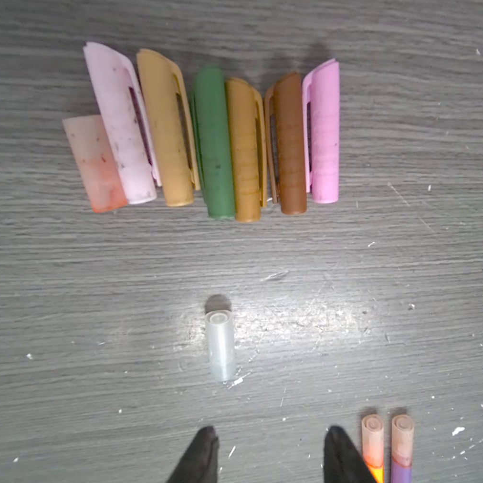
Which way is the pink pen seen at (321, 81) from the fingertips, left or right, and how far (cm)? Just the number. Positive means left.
-2.5
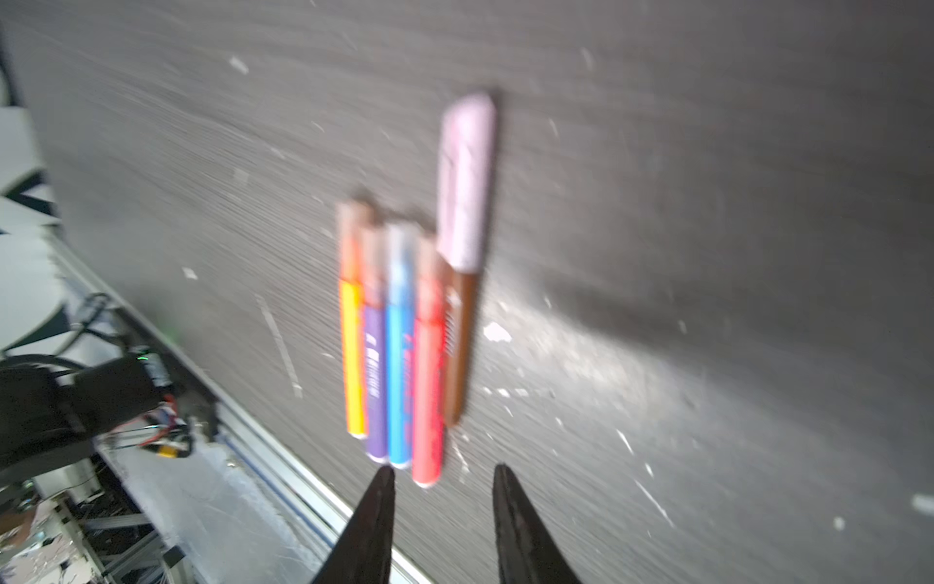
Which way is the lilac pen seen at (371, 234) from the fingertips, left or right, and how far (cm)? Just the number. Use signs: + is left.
3.3
